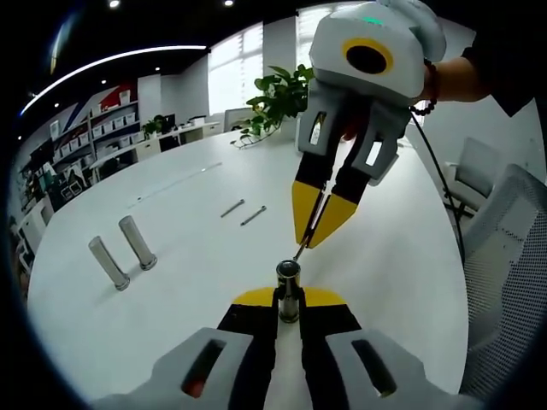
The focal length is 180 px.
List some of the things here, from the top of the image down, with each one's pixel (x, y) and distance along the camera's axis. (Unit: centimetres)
- green potted plant: [284, 96], 64.0 cm
- gray mesh office chair: [232, 118], 185.3 cm
- green potted plant: [153, 125], 233.4 cm

